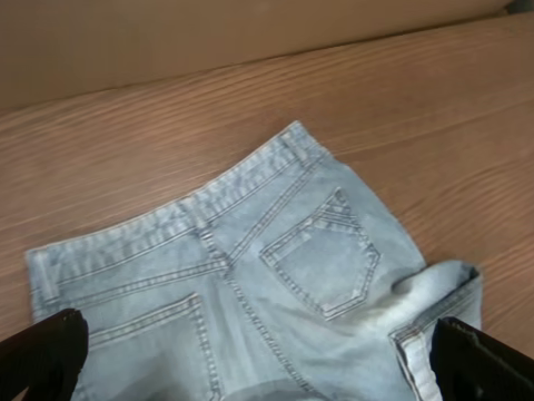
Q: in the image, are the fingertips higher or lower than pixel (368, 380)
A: In the image, the fingertips appear higher than pixel (368, 380).
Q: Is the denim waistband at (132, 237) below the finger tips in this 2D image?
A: No.
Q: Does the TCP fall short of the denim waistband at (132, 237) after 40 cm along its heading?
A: no
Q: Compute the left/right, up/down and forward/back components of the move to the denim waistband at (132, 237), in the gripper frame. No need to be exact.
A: It's 14 cm left, 13 cm down and 25 cm forward in the gripper's frame.
